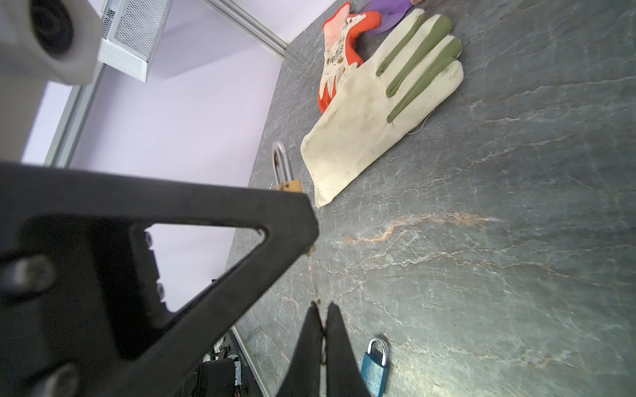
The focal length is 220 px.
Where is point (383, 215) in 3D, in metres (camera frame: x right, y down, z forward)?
(0.071, 0.026, 0.259)

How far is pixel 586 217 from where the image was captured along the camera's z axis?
0.458 feet

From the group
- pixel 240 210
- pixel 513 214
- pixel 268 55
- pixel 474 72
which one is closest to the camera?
pixel 240 210

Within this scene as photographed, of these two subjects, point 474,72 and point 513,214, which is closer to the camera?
point 513,214

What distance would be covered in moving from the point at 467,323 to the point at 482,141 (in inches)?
5.59

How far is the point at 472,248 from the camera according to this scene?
183mm

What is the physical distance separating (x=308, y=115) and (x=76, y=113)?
19.37 inches

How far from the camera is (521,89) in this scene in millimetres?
183

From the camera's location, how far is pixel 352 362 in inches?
2.51

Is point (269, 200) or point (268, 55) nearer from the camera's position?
point (269, 200)

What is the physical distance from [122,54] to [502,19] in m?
0.599

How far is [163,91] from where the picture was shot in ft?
1.870

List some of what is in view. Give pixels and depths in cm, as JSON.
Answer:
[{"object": "key", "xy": [315, 285], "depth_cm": 30.1}]

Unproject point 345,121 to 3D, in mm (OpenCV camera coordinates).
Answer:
(36, -98, 336)

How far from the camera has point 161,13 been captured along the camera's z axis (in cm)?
43.3

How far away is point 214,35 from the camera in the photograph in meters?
0.630

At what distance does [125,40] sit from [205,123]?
0.780 ft

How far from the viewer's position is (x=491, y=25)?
21.6 centimetres
